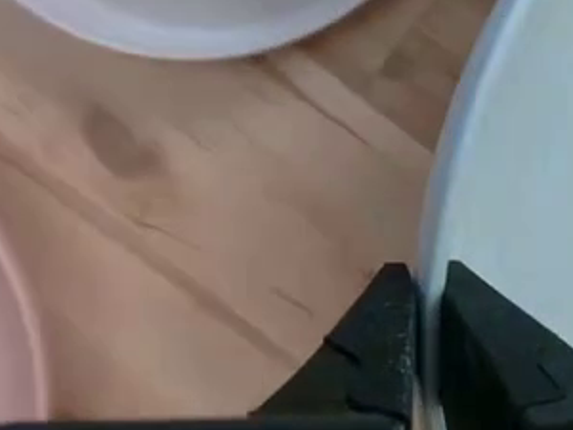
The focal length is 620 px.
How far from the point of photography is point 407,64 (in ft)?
0.646

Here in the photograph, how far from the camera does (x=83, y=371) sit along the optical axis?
0.250 m

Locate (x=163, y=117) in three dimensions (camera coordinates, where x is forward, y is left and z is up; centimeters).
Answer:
(22.1, 4.2, 3.4)

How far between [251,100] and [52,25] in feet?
0.246

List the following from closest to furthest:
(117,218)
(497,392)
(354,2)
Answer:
(497,392) → (354,2) → (117,218)

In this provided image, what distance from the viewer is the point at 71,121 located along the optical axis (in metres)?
0.229

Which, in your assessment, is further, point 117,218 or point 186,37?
point 117,218

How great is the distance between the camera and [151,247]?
232mm

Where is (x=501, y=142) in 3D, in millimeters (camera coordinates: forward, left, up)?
(116, -42, 14)

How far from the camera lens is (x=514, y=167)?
4.72 inches

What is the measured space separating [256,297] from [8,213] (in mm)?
98

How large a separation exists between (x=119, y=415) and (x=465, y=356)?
0.662ft

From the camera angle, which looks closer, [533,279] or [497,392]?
[497,392]

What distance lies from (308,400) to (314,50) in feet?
0.523

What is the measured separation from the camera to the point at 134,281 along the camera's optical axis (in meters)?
0.237

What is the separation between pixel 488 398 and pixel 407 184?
142mm

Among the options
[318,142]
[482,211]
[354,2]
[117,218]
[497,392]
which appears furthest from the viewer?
[117,218]

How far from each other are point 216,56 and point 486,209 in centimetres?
11.0

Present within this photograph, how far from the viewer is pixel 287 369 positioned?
9.06 inches

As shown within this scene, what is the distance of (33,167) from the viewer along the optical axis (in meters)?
0.236

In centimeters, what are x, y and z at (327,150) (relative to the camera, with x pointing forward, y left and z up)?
(20.9, -1.4, 2.2)

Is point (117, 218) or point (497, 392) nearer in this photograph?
point (497, 392)

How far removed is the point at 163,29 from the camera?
8.20 inches
